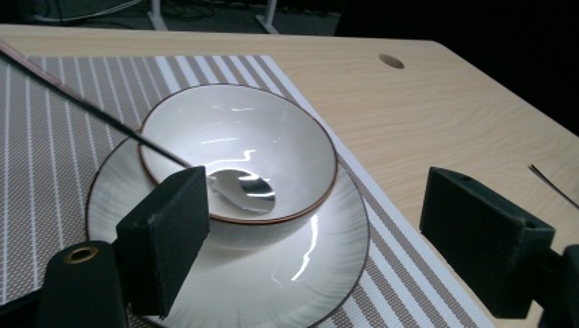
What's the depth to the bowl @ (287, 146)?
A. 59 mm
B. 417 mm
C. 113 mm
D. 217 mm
D
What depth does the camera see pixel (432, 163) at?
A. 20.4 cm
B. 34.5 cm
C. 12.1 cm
B
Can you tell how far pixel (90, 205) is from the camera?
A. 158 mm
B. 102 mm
A
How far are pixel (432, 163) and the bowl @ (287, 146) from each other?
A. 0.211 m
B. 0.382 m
A
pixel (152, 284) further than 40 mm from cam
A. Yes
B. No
A
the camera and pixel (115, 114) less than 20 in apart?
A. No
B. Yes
B
